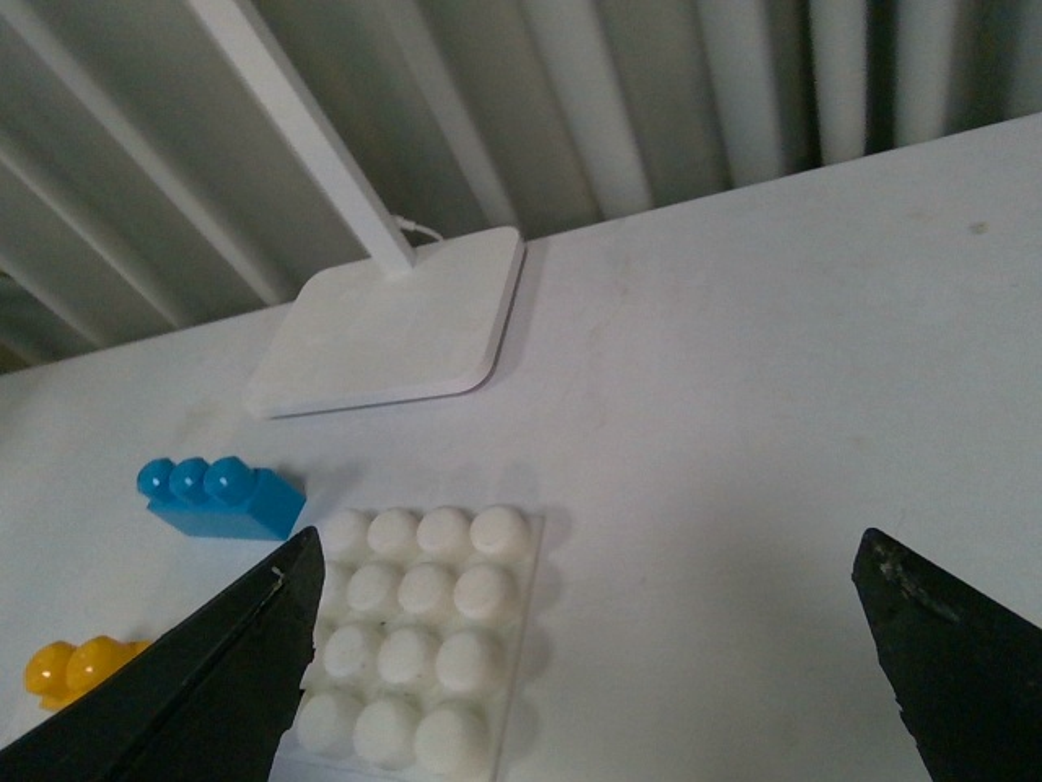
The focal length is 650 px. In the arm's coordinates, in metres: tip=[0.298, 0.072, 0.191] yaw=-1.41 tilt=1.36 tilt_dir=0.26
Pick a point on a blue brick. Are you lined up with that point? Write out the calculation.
Blue brick: pixel (225, 497)
Going straight down, the gripper lands: below the picture
Error right in the picture ≈ -0.245 m
Error up in the picture ≈ 0.170 m
Picture right, in the arm's axes = (cos(yaw), sin(yaw)) = (cos(-1.41), sin(-1.41)) = (0.160, -0.987)
Picture up, in the arm's axes = (-sin(yaw), cos(yaw)) = (0.987, 0.160)
Move = error right × picture right + error up × picture up = -0.245 × (0.160, -0.987) + 0.170 × (0.987, 0.160) = (0.129, 0.269) m
New position = tip + move = (0.298, 0.072) + (0.129, 0.269) = (0.427, 0.341) m
Distance to move = √(0.129² + 0.269²) = 0.298 m
Lined up (within 0.02 m)? 0.298 ≥ 0.02, so no
